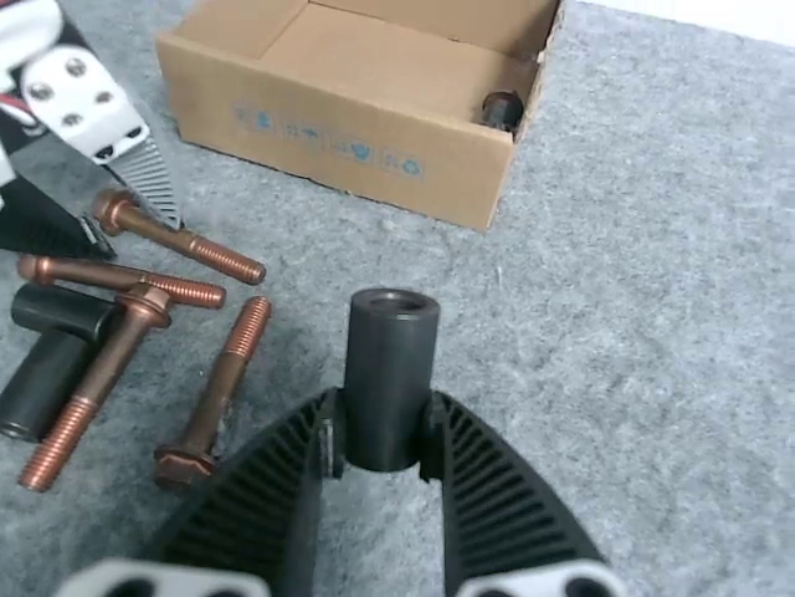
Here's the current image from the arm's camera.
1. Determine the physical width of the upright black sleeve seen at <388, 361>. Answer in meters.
0.019
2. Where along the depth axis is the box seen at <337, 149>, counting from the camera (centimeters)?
23.5
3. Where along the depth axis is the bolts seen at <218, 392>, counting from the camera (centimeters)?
18.6
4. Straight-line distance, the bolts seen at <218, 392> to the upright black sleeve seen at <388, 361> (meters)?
0.092
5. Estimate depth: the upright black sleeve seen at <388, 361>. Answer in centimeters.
11.8
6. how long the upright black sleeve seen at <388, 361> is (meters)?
0.041
